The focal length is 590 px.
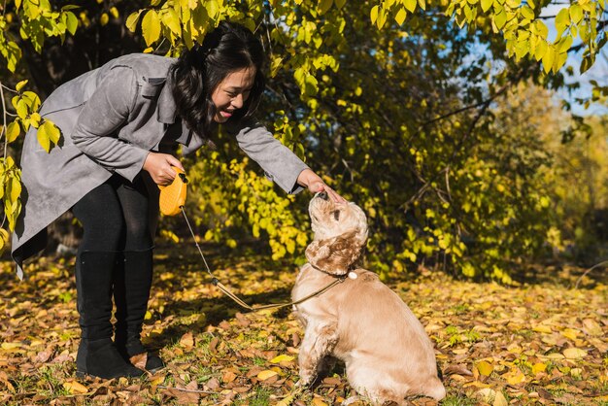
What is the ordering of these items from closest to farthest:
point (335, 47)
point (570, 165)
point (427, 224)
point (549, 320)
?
point (549, 320) < point (335, 47) < point (427, 224) < point (570, 165)

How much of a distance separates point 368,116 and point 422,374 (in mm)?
4205

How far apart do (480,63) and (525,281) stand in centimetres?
332

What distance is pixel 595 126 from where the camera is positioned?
20.6 meters

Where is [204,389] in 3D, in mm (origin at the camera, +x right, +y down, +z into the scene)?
(-569, 1063, 3359)

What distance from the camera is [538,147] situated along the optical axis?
1153cm

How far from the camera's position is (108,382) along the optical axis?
3340 millimetres

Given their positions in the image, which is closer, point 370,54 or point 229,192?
point 229,192

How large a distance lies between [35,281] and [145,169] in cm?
496

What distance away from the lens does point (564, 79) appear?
7.91 metres

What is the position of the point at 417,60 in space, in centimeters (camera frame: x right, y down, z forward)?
(183, -230, 952)

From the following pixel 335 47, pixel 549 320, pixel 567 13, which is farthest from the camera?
pixel 335 47

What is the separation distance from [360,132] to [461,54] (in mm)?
2460

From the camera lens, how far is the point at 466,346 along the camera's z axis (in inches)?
172

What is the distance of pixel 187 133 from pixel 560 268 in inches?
359

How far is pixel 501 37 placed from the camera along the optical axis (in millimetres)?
6852

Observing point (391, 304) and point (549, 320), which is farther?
point (549, 320)

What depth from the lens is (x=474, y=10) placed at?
332cm

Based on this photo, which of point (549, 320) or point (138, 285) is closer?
point (138, 285)

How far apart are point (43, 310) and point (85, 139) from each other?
10.8ft

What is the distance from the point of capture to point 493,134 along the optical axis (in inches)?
324

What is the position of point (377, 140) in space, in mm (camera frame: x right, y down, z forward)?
(882, -754, 7074)

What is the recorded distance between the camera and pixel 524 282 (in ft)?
28.6
